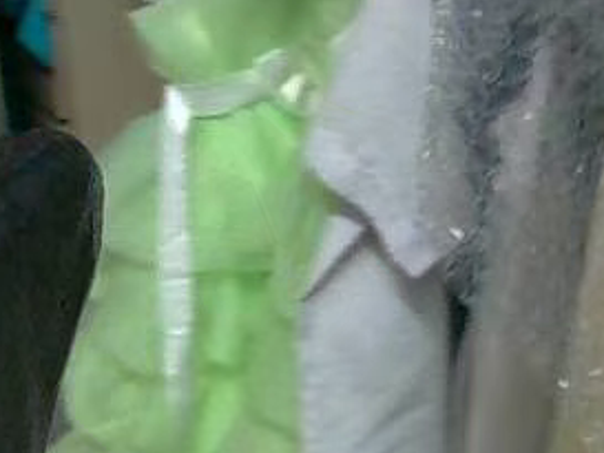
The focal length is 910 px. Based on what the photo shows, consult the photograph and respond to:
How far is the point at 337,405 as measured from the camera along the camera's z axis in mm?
661

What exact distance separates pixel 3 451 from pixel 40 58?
3.448 feet

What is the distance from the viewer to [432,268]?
59.4 centimetres

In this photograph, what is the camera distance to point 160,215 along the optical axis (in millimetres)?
776

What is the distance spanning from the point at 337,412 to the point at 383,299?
9.7 centimetres

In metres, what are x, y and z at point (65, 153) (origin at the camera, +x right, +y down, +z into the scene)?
(-0.024, -0.008, 0.094)

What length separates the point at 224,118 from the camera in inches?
29.41

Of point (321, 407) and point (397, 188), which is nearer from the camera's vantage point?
point (397, 188)

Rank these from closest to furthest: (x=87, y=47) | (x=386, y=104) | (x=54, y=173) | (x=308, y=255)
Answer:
1. (x=54, y=173)
2. (x=386, y=104)
3. (x=308, y=255)
4. (x=87, y=47)

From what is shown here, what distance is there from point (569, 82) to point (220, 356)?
0.51 metres

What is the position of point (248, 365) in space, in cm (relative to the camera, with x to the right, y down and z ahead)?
(-4.4, 11.5, 77.9)

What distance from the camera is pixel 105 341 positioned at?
2.766ft

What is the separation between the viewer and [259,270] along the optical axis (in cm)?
75.6

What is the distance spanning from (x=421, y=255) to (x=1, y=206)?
47.8 cm

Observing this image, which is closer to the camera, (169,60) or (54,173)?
(54,173)

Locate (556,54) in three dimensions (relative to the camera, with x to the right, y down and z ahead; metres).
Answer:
(0.100, -0.067, 0.346)

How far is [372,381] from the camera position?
646 mm

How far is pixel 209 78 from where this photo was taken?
74.2 centimetres

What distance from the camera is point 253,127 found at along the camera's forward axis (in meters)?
0.74

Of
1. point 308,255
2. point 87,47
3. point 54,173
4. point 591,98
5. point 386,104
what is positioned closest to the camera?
point 54,173

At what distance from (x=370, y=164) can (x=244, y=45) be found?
269 millimetres

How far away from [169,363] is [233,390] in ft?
0.20

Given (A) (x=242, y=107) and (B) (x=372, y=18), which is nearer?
(B) (x=372, y=18)
